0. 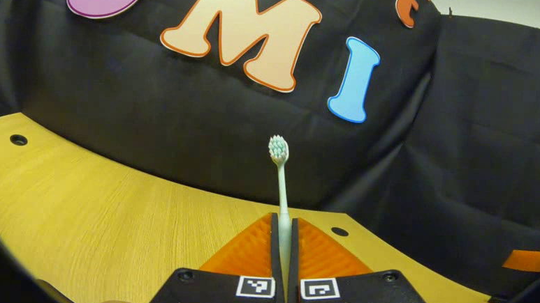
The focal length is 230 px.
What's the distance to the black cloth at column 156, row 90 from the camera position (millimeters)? 427 mm
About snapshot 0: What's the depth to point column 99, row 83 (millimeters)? 367 mm
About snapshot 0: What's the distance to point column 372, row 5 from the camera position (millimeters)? 519 mm
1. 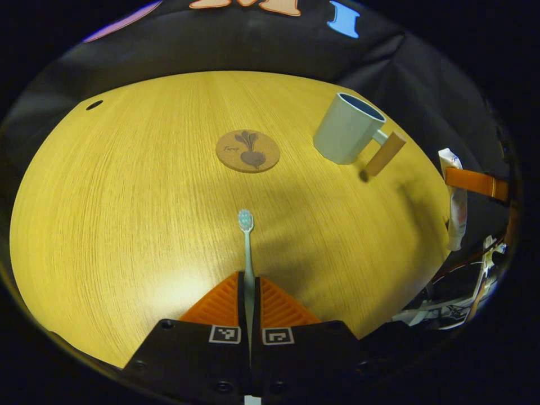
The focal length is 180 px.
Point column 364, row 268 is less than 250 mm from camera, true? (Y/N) Y
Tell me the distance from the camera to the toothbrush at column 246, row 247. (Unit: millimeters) 150 mm
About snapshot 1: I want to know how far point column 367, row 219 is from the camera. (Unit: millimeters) 203 mm
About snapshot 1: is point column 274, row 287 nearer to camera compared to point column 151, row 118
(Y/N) Y
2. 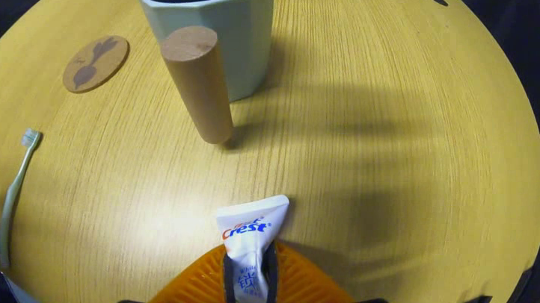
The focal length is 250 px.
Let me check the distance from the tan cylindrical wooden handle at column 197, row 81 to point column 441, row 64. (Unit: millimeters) 269 mm
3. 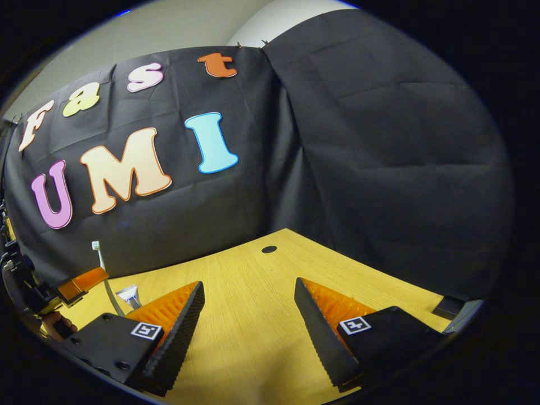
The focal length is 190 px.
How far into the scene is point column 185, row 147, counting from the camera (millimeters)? 644 mm
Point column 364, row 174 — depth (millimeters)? 583 mm
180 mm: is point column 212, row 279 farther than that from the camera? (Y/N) Y
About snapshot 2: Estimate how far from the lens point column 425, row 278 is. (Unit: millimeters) 128 mm
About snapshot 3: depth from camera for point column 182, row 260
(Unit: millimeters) 636 mm
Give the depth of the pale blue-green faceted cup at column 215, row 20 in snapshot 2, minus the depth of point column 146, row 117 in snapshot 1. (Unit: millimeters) -128 mm
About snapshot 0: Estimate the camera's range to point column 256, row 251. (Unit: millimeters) 102 mm
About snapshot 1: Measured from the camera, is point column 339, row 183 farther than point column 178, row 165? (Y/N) Y
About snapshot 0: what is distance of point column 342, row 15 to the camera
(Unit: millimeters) 502 mm
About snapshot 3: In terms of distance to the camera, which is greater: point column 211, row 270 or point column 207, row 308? point column 211, row 270
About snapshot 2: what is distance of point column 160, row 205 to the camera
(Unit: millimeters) 140 mm
